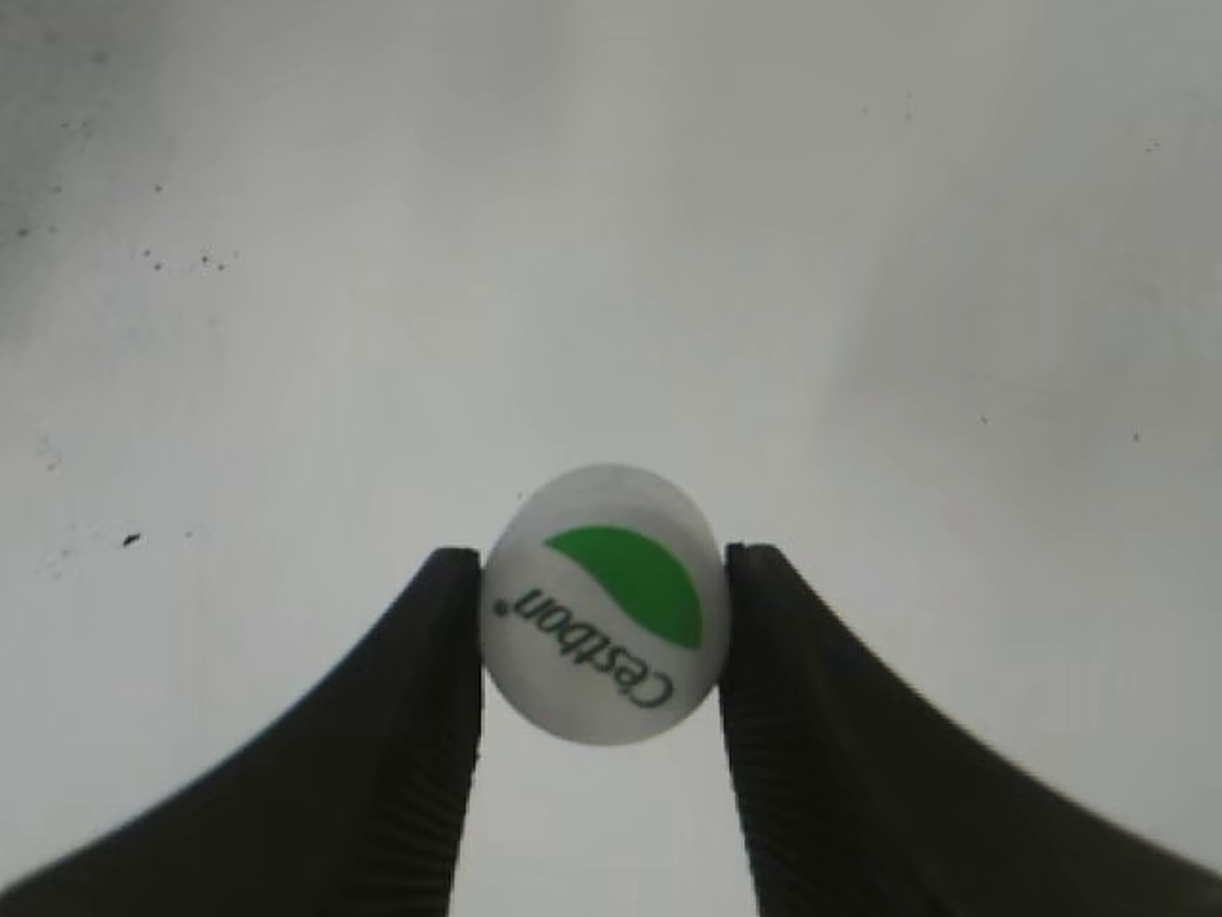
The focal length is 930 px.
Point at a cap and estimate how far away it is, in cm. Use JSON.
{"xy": [602, 604], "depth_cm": 10.6}
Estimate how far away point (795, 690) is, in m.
0.09
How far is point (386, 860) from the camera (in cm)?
7.1
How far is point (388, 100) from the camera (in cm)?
16.9
